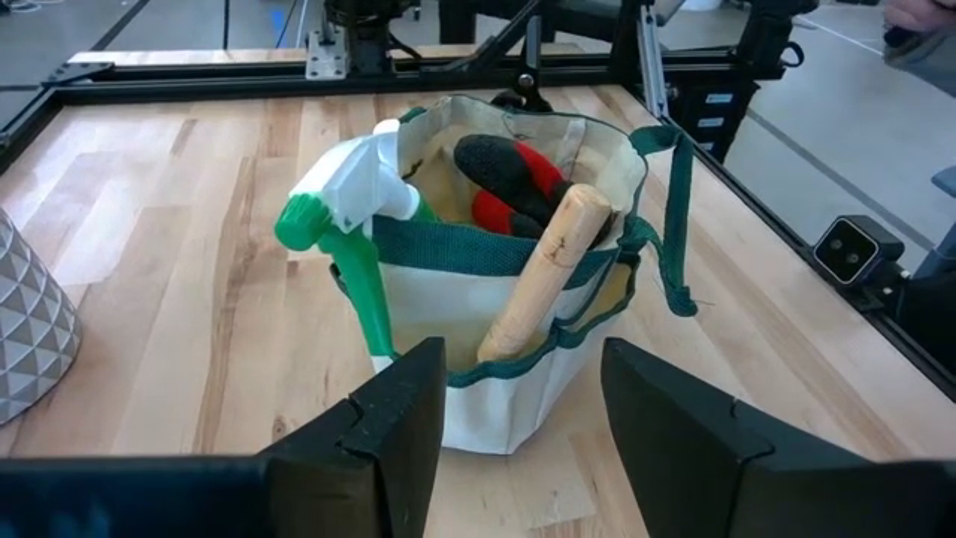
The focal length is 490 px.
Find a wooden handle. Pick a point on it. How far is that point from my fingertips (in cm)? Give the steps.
Where the fingertips would meet: at (527, 357), depth ≈ 11.0 cm
Wooden handle: at (545, 269), depth ≈ 18.2 cm
Ahead = object depth − fingertip depth = 18.2 − 11.0 = 7.2 cm
Right of the fingertips ≈ 1.4 cm
Down from the fingertips ≈ -2.0 cm
Distance = √(ahead² + right² + down²) = √(7.2² + 1.4² + (-2.0)²) = 7.6 cm
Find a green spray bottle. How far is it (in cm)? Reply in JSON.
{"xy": [351, 209], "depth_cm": 16.8}
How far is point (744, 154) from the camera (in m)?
2.392
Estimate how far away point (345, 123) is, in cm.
58.0
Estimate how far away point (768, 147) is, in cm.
247.3
